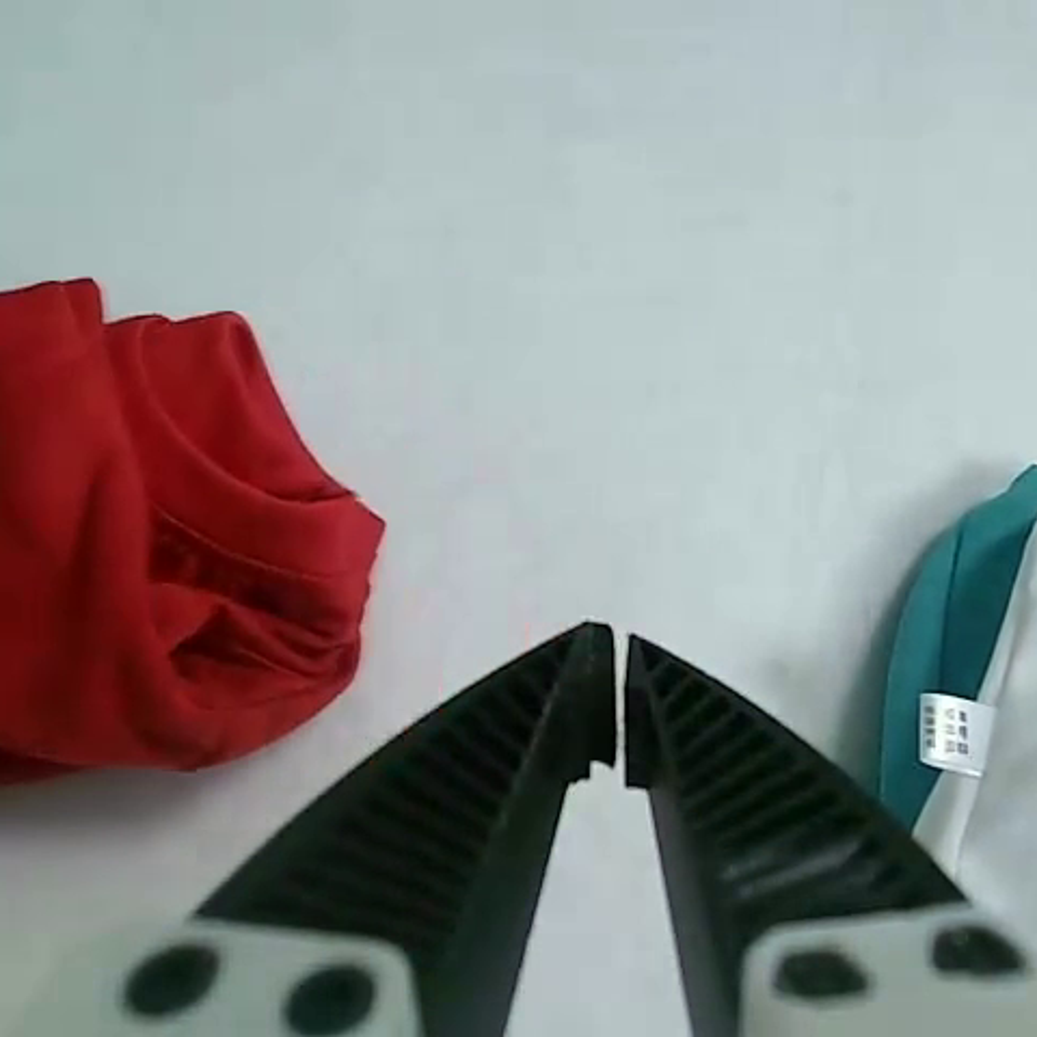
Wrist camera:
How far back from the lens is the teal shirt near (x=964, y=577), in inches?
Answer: 9.4 inches.
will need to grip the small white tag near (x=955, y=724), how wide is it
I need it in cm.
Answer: 1.4 centimeters.
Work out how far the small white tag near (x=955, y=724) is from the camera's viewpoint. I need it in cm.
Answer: 19.3 centimeters.
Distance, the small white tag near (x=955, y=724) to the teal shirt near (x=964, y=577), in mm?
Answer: 55 millimeters.
